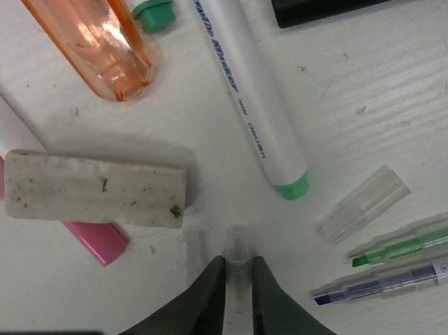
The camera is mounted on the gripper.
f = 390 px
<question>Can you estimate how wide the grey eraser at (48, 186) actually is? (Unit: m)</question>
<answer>0.020</answer>
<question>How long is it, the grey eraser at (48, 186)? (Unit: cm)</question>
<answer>5.3</answer>
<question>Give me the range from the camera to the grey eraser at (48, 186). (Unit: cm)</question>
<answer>11.8</answer>
